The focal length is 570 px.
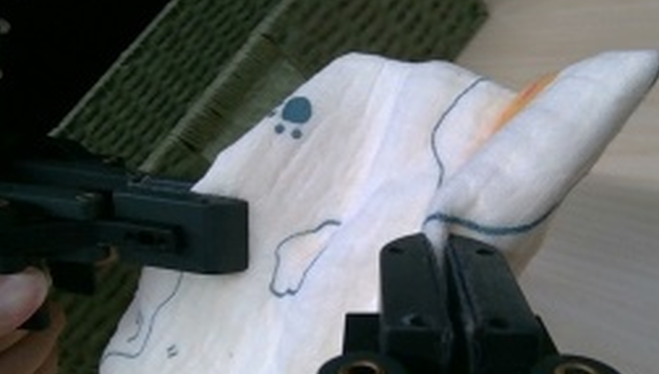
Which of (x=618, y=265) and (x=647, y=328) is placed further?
(x=618, y=265)

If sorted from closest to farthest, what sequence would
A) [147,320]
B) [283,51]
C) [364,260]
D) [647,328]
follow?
[364,260], [147,320], [647,328], [283,51]

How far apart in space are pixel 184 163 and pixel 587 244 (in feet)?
0.735

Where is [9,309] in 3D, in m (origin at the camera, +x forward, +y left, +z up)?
(0.178, 0.097, -0.038)

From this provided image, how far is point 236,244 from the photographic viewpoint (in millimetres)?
176

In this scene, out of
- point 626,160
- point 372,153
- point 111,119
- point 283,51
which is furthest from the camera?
point 111,119

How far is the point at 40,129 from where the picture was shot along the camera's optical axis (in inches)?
42.21

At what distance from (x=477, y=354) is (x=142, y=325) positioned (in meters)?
0.151

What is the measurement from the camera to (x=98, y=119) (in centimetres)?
55.1

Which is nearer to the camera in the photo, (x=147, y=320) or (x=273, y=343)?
(x=273, y=343)

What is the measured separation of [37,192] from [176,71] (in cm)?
42.4

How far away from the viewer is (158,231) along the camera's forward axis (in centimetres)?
17.4

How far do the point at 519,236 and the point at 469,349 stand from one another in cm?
4.1

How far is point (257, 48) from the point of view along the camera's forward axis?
353 mm

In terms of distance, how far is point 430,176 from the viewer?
0.490 ft

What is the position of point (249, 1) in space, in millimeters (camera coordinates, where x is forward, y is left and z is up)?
(610, 80, 189)

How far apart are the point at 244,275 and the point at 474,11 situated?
331 millimetres

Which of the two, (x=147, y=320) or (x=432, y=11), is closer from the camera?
(x=147, y=320)

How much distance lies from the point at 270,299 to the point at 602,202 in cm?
18.4

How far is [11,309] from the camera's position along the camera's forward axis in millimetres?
178

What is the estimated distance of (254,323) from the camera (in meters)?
0.167

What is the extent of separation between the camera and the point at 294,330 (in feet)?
0.492

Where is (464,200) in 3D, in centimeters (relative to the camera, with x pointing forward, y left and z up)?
(10.8, -2.6, -0.3)
